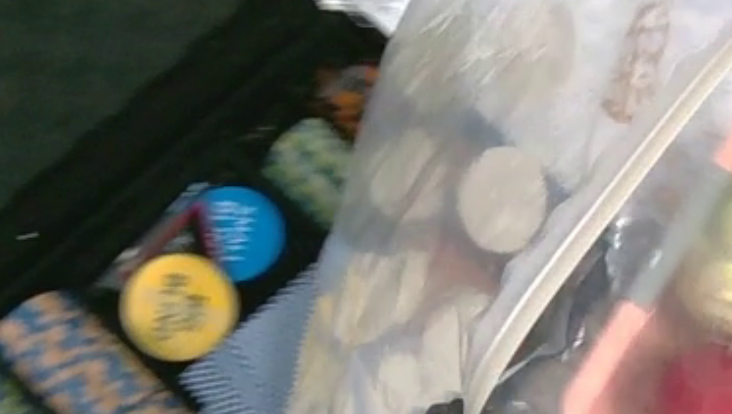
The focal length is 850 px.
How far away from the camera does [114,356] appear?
0.382m

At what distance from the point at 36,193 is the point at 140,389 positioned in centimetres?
10.5

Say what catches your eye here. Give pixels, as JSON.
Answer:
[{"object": "clear zip-top bag", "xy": [507, 136]}]

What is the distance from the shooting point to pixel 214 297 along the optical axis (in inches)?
16.05

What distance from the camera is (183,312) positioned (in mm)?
408

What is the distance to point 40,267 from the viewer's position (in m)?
0.397

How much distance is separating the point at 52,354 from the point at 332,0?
9.63 inches

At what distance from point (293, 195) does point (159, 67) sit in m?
0.088

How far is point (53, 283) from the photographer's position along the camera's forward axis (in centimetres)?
40.4

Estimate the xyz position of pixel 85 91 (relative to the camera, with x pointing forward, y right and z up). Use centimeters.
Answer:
(41.2, -12.5, 5.0)

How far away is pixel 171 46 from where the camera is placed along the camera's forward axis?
43.0 cm

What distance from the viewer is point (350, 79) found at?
0.439 metres

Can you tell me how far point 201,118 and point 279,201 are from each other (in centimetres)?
5.3

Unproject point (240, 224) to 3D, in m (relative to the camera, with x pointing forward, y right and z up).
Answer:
(0.433, -0.061, -0.010)

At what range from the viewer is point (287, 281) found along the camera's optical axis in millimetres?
421
